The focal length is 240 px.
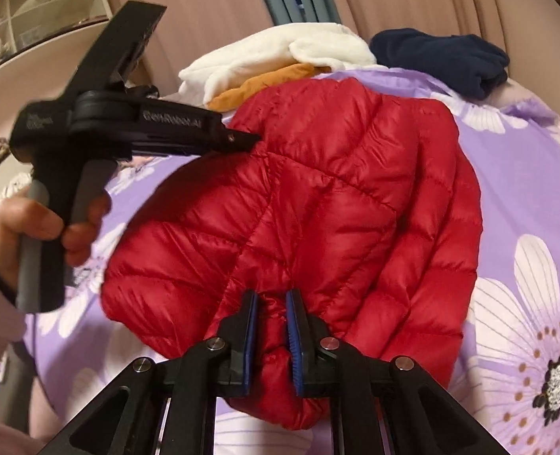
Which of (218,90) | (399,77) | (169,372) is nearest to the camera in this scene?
(169,372)

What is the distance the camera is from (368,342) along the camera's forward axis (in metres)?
0.097

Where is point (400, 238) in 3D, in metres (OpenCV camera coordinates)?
(0.064, 0.005, 0.119)

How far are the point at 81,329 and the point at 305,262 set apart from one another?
0.930 ft

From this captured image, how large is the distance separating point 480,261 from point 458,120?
30.5cm

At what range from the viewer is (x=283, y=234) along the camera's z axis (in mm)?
124

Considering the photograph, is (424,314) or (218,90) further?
(218,90)

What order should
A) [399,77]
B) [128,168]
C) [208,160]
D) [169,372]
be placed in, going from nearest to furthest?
[169,372] → [208,160] → [399,77] → [128,168]

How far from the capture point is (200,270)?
4.55 inches

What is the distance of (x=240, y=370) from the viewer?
0.224ft

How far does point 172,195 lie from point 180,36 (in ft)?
5.232

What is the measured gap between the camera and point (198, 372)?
62 mm

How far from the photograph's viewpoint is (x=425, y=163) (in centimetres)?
12.4

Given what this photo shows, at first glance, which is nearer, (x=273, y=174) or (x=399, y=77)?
(x=273, y=174)

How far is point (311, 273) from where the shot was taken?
4.44 inches

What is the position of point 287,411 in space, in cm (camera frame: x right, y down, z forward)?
(0.4, 7.5, 8.0)

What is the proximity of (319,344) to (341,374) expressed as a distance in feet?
0.055

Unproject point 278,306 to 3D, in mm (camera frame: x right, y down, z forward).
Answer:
(-1, 38, 113)

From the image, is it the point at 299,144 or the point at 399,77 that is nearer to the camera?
the point at 299,144

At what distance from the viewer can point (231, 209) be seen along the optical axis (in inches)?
4.99

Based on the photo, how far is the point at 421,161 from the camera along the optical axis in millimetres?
125

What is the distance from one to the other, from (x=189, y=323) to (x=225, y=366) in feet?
0.135

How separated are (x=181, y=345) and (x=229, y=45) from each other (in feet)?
2.428
